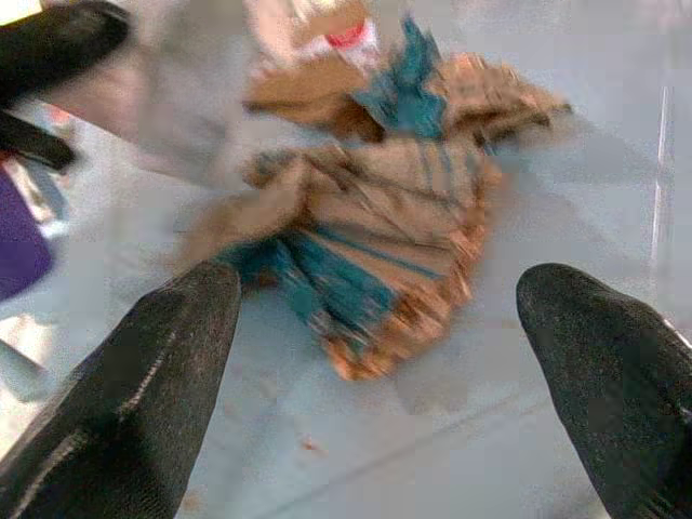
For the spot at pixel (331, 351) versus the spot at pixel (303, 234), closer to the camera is the spot at pixel (331, 351).
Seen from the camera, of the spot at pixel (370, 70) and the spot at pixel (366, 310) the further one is the spot at pixel (370, 70).
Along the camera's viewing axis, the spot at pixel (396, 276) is 5.9in out.
